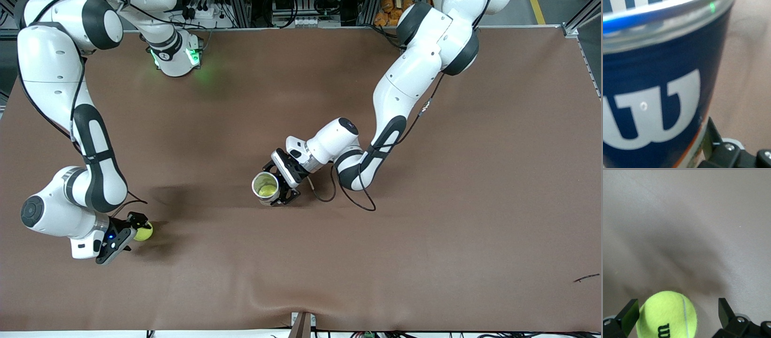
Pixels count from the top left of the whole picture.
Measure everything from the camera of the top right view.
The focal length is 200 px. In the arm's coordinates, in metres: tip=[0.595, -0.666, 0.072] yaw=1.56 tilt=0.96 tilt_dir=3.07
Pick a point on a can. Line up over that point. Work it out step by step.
Can: at (636, 84)
Spot straight below the gripper: (648, 166)
Error right in the image: about -0.007 m
Error up in the image: about -0.032 m (measured parallel to the ground, though from here the point appears above the landing spot)
Image right, in the arm's axes = (cos(yaw), sin(yaw)) = (cos(1.56), sin(1.56)) = (0.011, 1.000)
Image up, in the arm's axes = (-sin(yaw), cos(yaw)) = (-1.000, 0.011)
Move = error right * image right + error up * image up = -0.007 * (0.011, 1.000) + (-0.032) * (-1.000, 0.011) = (0.032, -0.007) m
Goal = tip + move = (0.595, -0.666) + (0.032, -0.007) = (0.627, -0.673) m
Length of the move = sqrt(0.032^2 + (-0.007)^2) = 0.033 m
Lined up already (within 0.02 m)? 0.033 >= 0.02, so no
